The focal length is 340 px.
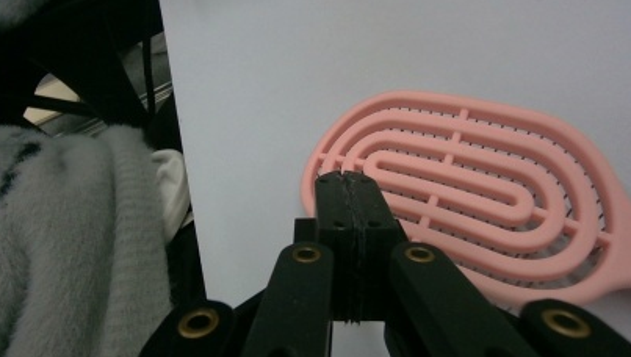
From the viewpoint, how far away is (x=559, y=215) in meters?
0.093

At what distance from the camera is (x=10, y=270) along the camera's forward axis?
0.215 metres

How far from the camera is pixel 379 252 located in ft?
0.258

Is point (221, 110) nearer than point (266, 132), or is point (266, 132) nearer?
point (266, 132)

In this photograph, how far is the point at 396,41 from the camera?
22.6cm

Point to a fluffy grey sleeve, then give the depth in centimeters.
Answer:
[79, 249], 23.7 centimeters

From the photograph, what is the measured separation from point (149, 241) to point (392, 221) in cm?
24.5

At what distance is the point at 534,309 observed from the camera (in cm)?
5.6

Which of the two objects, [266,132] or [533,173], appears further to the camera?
[266,132]

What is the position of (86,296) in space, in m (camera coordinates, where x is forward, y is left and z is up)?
(0.229, 0.155, -0.080)

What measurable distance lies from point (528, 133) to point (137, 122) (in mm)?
570

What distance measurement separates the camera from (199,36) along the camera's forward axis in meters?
0.295

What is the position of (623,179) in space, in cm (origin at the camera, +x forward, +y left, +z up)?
(14.1, -12.8, 0.0)

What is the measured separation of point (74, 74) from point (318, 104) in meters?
0.432

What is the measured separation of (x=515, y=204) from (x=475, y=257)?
0.063 feet

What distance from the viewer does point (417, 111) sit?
0.140 meters

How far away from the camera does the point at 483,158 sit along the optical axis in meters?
0.109

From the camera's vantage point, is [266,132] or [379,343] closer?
[379,343]
